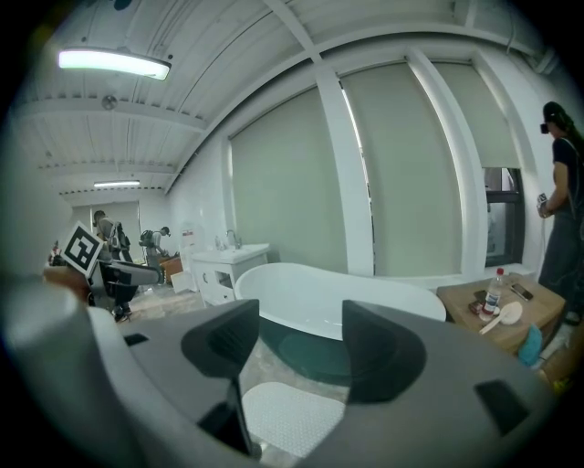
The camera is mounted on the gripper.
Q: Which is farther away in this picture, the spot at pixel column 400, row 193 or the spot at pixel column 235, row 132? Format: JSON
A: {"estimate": "spot at pixel column 235, row 132"}
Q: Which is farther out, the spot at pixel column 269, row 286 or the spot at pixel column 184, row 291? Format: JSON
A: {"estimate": "spot at pixel column 184, row 291"}
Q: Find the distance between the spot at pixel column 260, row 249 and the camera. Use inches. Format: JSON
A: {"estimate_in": 54.4}
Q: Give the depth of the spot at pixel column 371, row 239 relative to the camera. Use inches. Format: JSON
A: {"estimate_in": 38.4}
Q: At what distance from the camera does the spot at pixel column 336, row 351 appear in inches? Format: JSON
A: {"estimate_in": 18.6}
